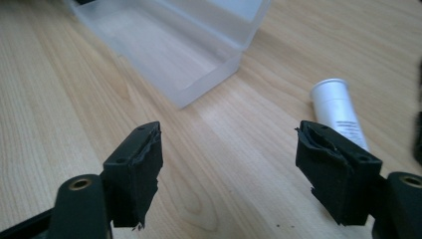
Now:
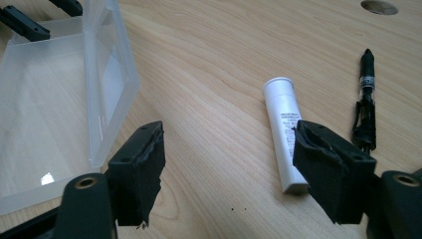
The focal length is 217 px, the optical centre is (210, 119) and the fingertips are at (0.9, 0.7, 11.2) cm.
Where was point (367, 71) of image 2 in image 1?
out of view
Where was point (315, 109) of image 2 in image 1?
[368, 116]
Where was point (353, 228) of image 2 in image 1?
out of view
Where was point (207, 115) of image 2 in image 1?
[247, 114]
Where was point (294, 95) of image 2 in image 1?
[350, 100]
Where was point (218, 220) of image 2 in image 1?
[262, 236]
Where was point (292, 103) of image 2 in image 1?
[348, 109]
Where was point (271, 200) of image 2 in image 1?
[321, 219]
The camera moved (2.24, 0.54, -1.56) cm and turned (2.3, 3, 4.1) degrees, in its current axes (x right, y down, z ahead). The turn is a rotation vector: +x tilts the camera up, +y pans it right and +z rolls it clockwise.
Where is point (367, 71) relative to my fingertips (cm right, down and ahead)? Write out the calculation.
Match in image 1: out of view, so can't triangulate
Estimated depth ≈ 21.0 cm
Right of the camera ≈ 15.4 cm
Down from the camera ≈ -4.7 cm
Offset = (right, down, depth) - fingertips = (15.4, -4.7, 21.0) - (0.9, 0.7, 11.2) = (14.5, -5.4, 9.8) cm
Between the fingers? no
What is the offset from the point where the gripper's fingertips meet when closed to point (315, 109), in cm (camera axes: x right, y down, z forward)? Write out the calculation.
Match in image 1: (368, 116)
Lens distortion: small
Without the rotation = (368, 116) rotated by (-2.3, -3, -4.1) degrees = (351, 114)
Shift in x = 351 - 315 = 36 px
Pixels from centre = 351 - 210 = 141 px
Depth = (focal length × move right - pixels from centre × move ahead) / shift = (217 × 2.24 - 141 × (-1.56)) / 36 = (486.08 - (-219.96)) / 36 = 706.04 / 36 = 19.6 cm
Right of the camera = (x - centre x) × depth / focal length = (315 - 210) × 19.6 / 217 = 9.5 cm
Down from the camera = (y - centre y) × depth / focal length = (109 - 119) × 19.6 / 217 = -0.9 cm
Offset = (right, down, depth) - fingertips = (9.5, -0.9, 19.6) - (0.9, 0.7, 11.2) = (8.6, -1.6, 8.4) cm
Between the fingers? no
